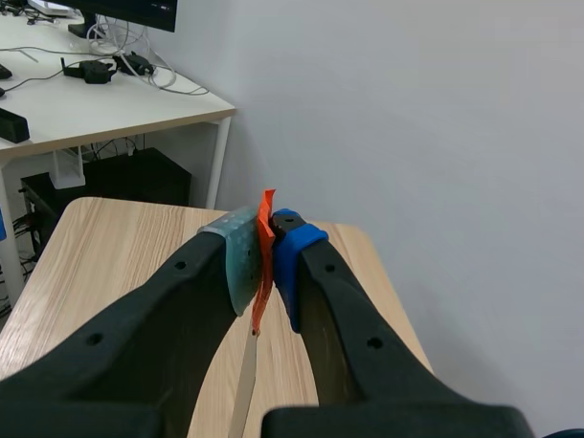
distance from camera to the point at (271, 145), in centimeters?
I'd say 117.5 centimeters.
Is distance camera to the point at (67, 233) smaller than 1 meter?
yes
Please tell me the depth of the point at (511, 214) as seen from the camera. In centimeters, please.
80.9 centimeters, roughly.
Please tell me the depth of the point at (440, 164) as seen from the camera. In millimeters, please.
867 millimeters or so.
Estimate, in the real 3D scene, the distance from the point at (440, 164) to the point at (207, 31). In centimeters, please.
About 83.4 centimeters.
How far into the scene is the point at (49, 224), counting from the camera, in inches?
Somewhere near 40.1 inches.
